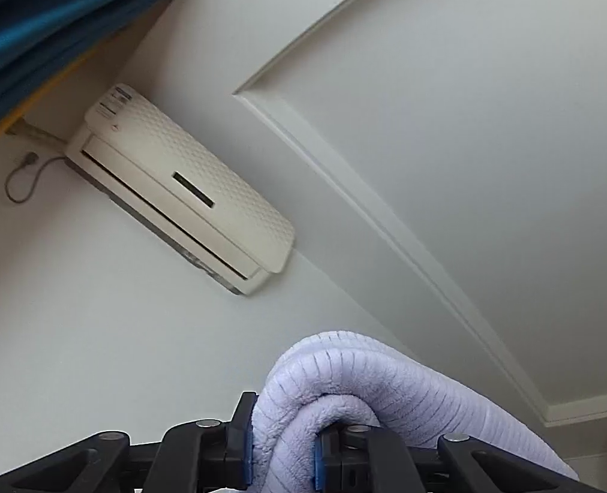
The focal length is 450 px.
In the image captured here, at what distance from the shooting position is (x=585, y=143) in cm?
123.1

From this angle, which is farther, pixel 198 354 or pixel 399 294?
pixel 399 294

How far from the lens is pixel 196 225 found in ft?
4.589

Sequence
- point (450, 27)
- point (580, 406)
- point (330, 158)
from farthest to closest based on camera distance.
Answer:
point (580, 406)
point (330, 158)
point (450, 27)

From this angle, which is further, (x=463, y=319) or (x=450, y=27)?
(x=463, y=319)

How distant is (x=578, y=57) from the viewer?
3.413 feet

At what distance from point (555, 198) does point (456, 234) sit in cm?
42.7

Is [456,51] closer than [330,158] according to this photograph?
Yes

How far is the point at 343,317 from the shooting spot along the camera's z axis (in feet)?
6.177

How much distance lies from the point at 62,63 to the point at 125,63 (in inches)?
24.59

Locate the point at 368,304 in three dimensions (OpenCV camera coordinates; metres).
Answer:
(0.294, 0.257, 1.994)

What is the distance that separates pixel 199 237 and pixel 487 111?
1006 millimetres

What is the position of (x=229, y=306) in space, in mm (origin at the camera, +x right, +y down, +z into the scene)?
(-253, 202, 1506)

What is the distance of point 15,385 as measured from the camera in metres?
0.925

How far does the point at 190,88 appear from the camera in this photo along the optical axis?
1388 millimetres

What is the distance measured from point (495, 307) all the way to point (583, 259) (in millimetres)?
514

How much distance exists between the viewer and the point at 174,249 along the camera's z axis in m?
1.445

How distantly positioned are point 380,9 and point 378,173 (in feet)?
2.047

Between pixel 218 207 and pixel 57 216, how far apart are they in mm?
504

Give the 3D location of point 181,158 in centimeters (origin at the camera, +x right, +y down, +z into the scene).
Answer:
(-38.6, -29.0, 138.3)

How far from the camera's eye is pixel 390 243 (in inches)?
66.68

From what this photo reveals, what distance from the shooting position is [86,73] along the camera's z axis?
1.321 m

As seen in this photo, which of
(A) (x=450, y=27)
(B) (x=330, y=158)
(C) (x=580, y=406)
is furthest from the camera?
(C) (x=580, y=406)
